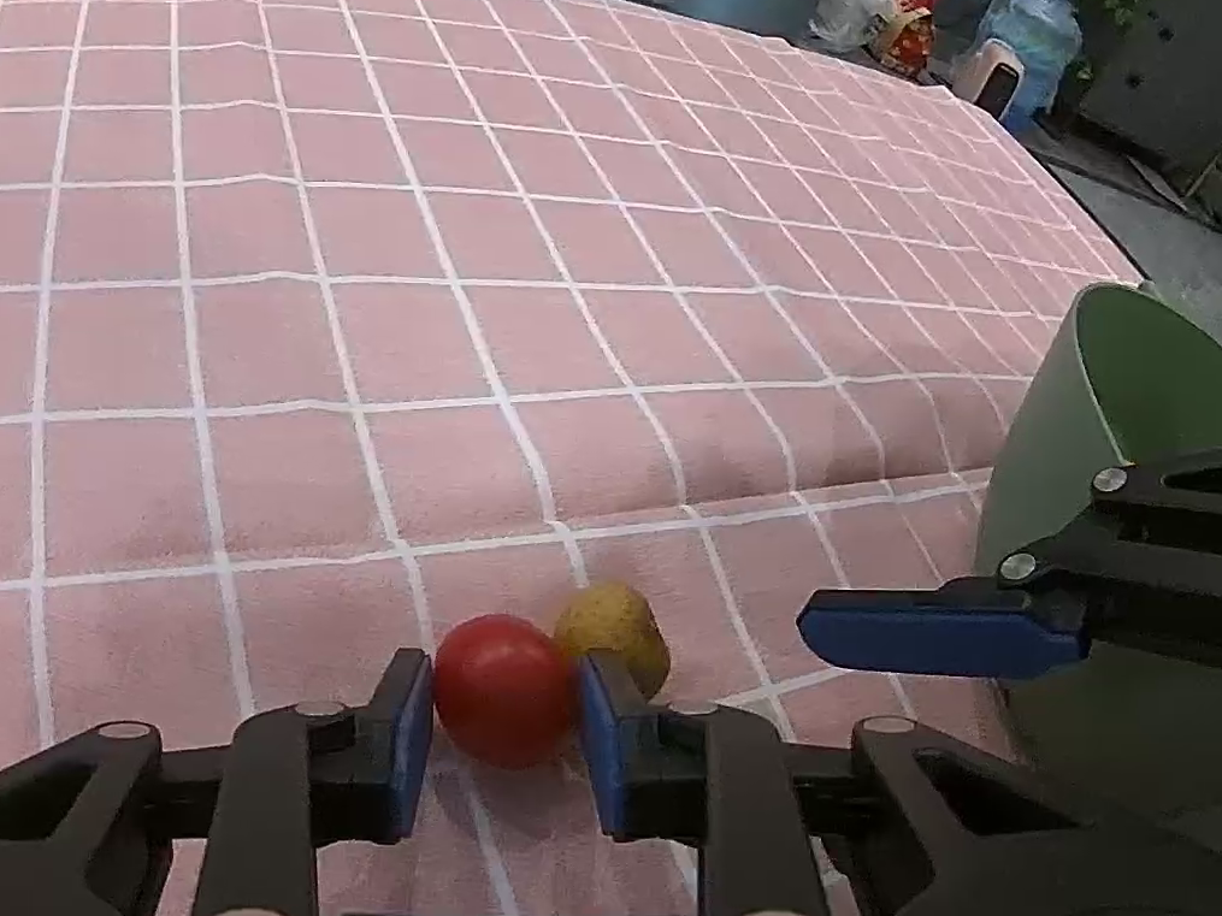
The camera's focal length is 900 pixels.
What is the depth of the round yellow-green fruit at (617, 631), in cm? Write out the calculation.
Physical size ≈ 2.3 cm
Edges: (566, 605), (670, 659)
Size in the image = √((670 - 566)² + (659 - 605)²) = 117 px
Depth = focal length · physical size / size in the image = 900 · 2.3 / 117 = 17.7 cm
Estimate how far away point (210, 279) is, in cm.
23.1
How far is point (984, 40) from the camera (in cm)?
196.8
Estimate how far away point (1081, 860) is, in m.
0.061
